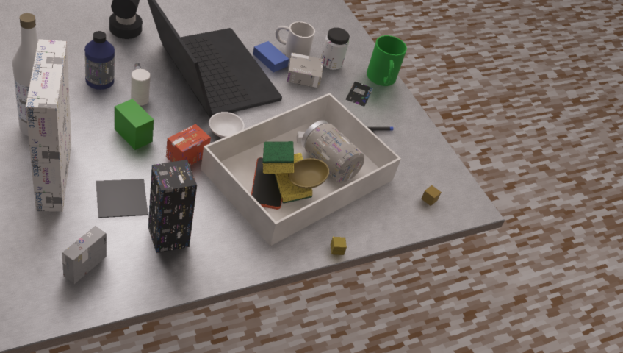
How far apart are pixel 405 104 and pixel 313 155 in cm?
38.4

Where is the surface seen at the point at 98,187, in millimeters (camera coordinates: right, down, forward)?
(-461, 25, 1684)

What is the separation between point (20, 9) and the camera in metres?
2.047

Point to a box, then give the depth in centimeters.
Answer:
(84, 254), 148.6 centimeters

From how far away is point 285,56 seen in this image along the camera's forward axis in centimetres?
207.8

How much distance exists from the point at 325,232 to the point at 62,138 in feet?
1.936

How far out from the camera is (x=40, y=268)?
4.998 feet

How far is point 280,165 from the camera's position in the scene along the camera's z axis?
1704 millimetres

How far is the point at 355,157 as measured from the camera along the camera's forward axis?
1780 mm

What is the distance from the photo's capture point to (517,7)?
4152 millimetres

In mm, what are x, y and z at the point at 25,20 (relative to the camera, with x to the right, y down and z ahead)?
(-572, -312, 1555)

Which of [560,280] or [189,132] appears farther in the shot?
[560,280]

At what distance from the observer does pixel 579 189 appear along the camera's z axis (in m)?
3.256

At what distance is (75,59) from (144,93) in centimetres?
23.6

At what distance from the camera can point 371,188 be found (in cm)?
182.5

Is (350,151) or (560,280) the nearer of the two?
(350,151)

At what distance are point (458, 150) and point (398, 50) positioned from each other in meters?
1.246

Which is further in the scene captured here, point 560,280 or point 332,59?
point 560,280
